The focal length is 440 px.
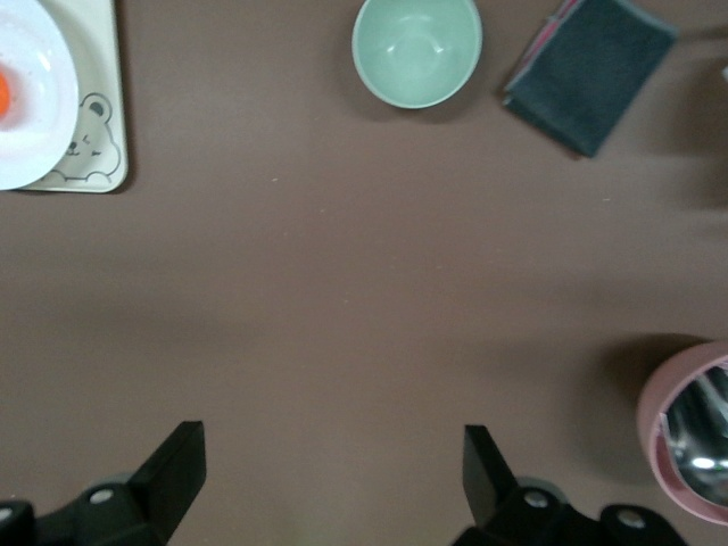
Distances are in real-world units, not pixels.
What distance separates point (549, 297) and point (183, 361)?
1.511ft

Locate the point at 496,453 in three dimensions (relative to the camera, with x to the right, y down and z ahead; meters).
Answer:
(0.037, 0.051, 0.126)

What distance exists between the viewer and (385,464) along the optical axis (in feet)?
1.890

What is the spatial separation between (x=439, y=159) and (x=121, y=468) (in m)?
0.594

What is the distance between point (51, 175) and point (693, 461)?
794mm

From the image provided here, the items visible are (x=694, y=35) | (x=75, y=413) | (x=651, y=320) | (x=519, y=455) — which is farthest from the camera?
(x=75, y=413)

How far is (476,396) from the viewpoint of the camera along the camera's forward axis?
21.46 inches

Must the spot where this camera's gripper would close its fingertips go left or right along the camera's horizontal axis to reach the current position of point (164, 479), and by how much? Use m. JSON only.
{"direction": "left", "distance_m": 0.045}

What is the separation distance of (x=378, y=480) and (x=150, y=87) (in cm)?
55.9

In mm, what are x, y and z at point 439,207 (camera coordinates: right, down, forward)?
(82, -76, 499)

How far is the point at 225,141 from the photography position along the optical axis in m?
0.502

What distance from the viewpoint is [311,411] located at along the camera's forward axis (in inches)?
22.37

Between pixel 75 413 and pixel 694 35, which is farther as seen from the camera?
pixel 75 413

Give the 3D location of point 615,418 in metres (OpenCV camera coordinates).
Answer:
(0.306, 0.176, 0.536)

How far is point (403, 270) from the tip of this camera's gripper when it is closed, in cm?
36.4

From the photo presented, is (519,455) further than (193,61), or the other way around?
(519,455)

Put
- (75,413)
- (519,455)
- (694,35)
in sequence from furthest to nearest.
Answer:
1. (75,413)
2. (519,455)
3. (694,35)

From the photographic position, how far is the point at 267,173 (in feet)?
1.661

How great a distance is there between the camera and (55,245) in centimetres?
54.4

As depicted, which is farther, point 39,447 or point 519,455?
point 39,447

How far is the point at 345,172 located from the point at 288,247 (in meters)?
0.111

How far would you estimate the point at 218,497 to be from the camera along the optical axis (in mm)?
609

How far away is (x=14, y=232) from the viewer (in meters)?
0.544

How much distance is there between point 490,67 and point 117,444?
67.0 cm

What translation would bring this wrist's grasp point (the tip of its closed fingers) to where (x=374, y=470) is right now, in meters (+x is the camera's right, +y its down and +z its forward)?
(0.021, 0.199, 0.415)

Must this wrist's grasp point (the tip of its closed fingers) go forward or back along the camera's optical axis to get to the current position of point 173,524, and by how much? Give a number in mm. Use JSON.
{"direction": "back", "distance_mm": 36}

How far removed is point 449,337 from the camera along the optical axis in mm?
531
